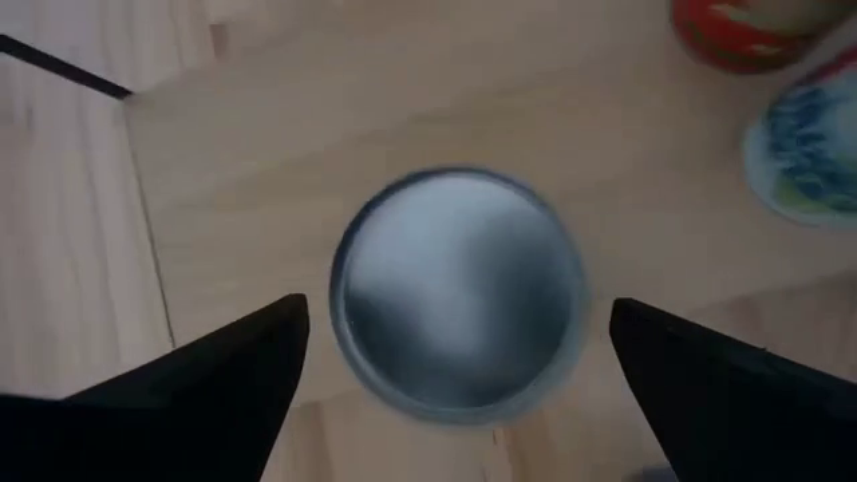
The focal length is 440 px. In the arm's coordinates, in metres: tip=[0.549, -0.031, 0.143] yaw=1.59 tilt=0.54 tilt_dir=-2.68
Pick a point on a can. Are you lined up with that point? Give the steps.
Can: pixel (751, 35)
Where the gripper would land: (503, 312)
Offset right in the image ≈ 0.094 m
Offset up in the image ≈ 0.100 m
Image right, in the arm's axes = (cos(yaw), sin(yaw)) = (cos(1.59), sin(1.59)) = (-0.019, 1.000)
Image up, in the arm's axes = (-sin(yaw), cos(yaw)) = (-1.000, -0.019)
Move = offset right * image right + offset up * image up = 0.094 * (-0.019, 1.000) + 0.100 * (-1.000, -0.019) = (-0.102, 0.092) m
Target = tip + move = (0.549, -0.031) + (-0.102, 0.092) = (0.447, 0.061) m
Length of the move = sqrt((-0.102)^2 + 0.092^2) = 0.137 m
Lined up (within 0.02 m)? 0.137 >= 0.02, so no
